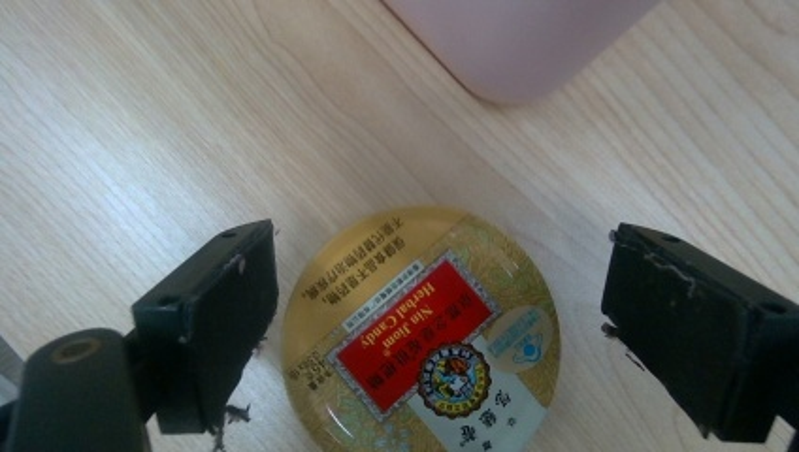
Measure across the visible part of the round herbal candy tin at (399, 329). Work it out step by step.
True size ~ 7.0 cm
Edge pixels: (285, 329), (556, 329)
Apparent size = 556 - 285 = 271 px
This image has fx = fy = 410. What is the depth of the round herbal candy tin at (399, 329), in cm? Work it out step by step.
Distance from the camera = focal length * true size / apparent size = 410 * 7.0 / 271 = 10.6 cm
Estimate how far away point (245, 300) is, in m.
0.081
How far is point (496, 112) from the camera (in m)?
0.135
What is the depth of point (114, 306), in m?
0.118
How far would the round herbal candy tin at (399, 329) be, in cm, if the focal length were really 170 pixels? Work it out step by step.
Distance from the camera = focal length * true size / apparent size = 170 * 7.0 / 271 = 4.4 cm
